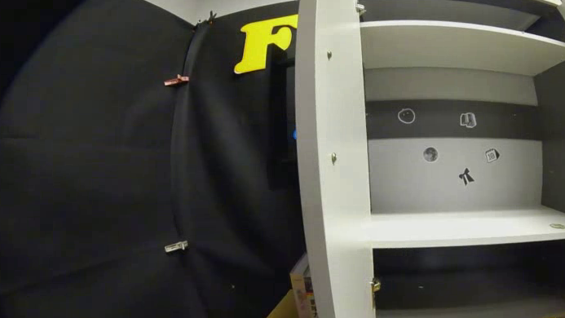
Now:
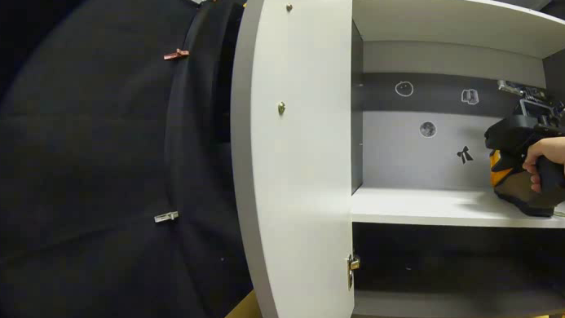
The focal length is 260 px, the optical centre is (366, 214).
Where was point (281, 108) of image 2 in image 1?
[334, 158]
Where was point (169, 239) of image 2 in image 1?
[179, 269]
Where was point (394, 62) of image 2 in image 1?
[395, 89]
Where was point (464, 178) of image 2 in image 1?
[466, 199]
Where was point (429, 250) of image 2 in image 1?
[438, 268]
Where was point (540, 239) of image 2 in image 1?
[541, 250]
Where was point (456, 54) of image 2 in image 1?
[452, 79]
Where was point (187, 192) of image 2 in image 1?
[195, 222]
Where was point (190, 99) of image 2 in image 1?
[193, 128]
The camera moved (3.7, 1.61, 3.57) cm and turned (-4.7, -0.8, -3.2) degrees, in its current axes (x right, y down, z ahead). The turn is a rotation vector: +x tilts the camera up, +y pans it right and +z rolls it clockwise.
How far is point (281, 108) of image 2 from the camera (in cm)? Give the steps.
Same point in image 1: (334, 158)
Lens distortion: too large to triangulate
Depth by eye ~ 15.5 cm
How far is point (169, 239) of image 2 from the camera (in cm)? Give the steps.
Same point in image 1: (179, 269)
Lens distortion: too large to triangulate
Depth by eye ~ 74.8 cm
